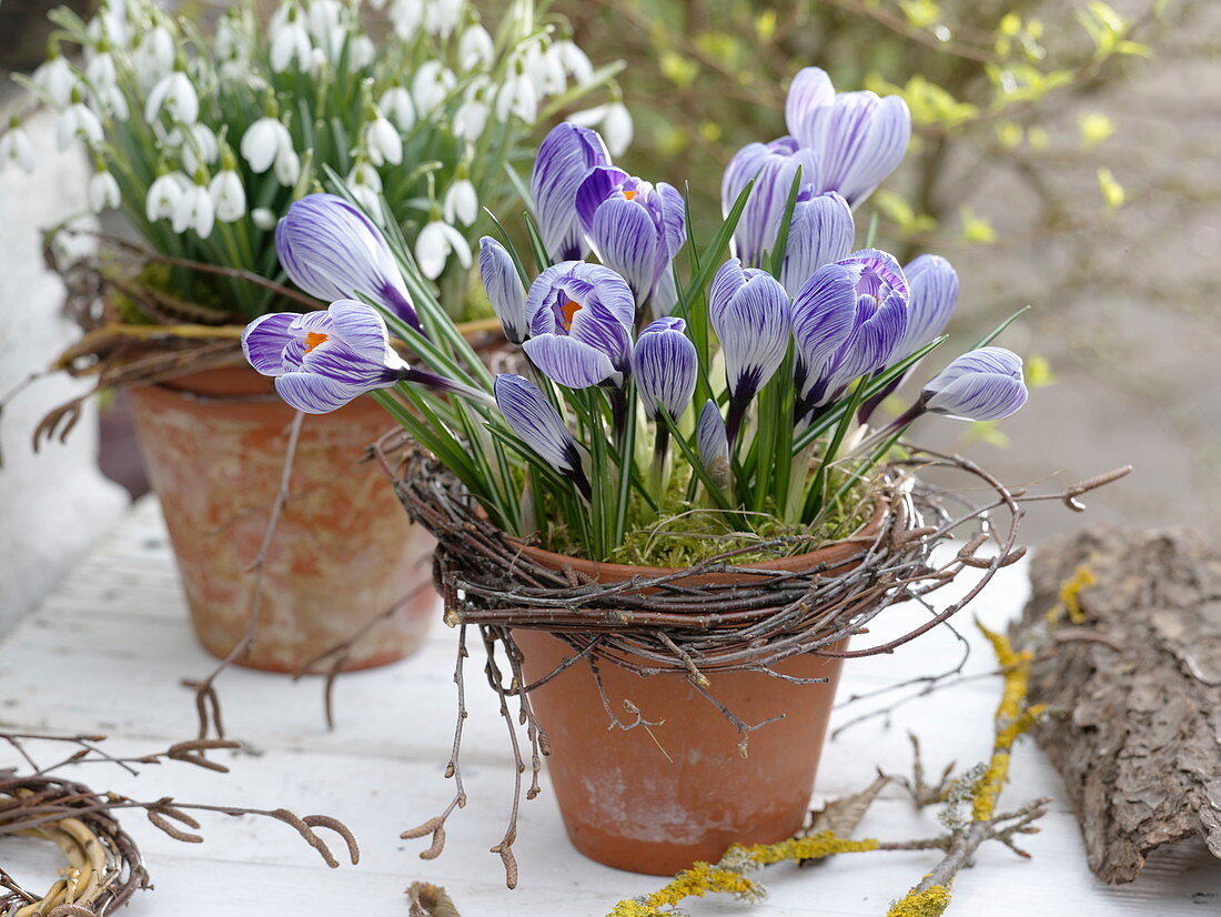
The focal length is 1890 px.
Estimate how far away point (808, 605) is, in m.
0.533
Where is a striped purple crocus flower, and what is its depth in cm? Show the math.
Pixel: (332, 358)
Edges: (242, 341), (488, 400)
Span in pixels = sqrt((488 - 242)**2 + (400 - 341)**2) = 253 px
Real span ~ 6.8 cm
Depth = focal length * real span / span in pixels = 1890 * 6.8 / 253 = 50.8 cm
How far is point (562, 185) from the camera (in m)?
0.543
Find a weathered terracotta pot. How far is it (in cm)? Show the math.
Pixel: (688, 745)
Edges: (557, 789), (839, 672)
Span in pixels = sqrt((839 - 557)**2 + (789 - 672)**2) = 305 px
Real span ~ 9.4 cm
Depth = focal length * real span / span in pixels = 1890 * 9.4 / 305 = 58.2 cm
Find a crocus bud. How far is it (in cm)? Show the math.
Pixel: (747, 331)
Edges: (730, 441), (747, 268)
Span in pixels = sqrt((747 - 730)**2 + (441 - 268)**2) = 174 px
Real span ~ 4.7 cm
Depth = focal length * real span / span in pixels = 1890 * 4.7 / 174 = 51.1 cm
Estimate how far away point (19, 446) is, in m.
0.802
